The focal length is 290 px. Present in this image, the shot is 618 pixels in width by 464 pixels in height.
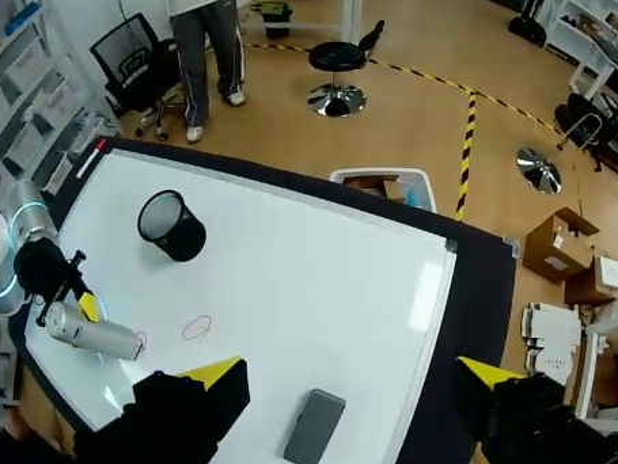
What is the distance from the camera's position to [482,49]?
213.6 centimetres

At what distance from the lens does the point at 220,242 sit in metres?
0.477

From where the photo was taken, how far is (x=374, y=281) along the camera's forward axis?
42.2 centimetres

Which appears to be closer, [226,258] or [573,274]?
[226,258]

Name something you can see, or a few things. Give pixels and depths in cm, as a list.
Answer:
- eraser (315, 429): 30.3 cm

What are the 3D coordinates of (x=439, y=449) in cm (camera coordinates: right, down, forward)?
(18.3, 31.9, 29.7)

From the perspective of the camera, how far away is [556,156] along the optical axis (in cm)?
145.9

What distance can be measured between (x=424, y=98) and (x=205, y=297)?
1.925 m

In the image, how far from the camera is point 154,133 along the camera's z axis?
1.766 meters

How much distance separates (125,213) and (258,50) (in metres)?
2.289

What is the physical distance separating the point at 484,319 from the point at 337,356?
24.1 centimetres

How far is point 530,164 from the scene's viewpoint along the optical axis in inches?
55.60

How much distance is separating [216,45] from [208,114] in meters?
0.468

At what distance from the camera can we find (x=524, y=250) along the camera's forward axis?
1194 mm

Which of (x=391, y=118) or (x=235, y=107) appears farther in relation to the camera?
(x=235, y=107)

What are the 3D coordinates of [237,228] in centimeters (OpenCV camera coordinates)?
(-12.5, -0.7, 48.5)

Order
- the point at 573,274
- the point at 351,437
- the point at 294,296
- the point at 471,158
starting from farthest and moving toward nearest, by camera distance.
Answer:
the point at 471,158 → the point at 573,274 → the point at 294,296 → the point at 351,437

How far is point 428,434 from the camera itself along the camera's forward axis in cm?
31.0
